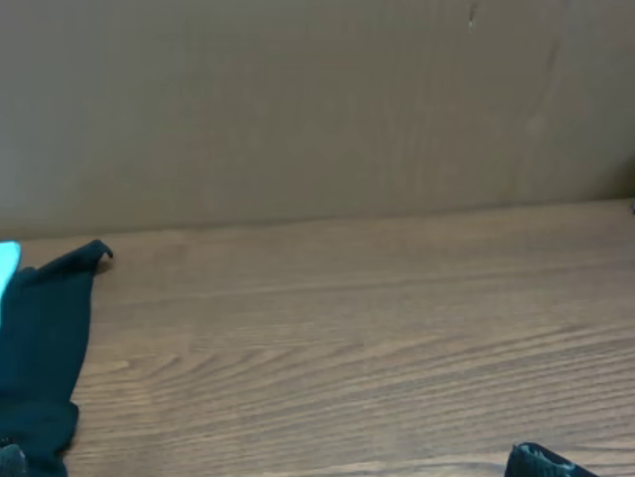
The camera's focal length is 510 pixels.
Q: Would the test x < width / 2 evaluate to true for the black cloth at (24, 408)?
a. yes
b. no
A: a.
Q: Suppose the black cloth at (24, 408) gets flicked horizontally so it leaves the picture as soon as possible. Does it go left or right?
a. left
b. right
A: a.
